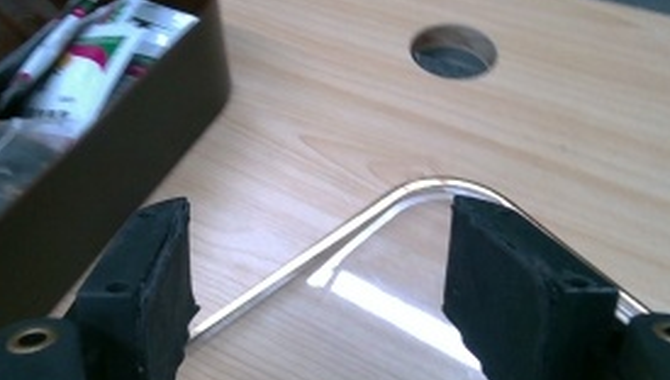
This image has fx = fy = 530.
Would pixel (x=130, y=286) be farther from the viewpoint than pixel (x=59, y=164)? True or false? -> false
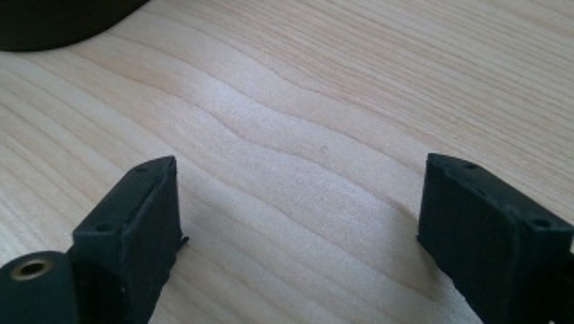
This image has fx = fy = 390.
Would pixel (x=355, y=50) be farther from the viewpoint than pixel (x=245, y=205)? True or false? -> true
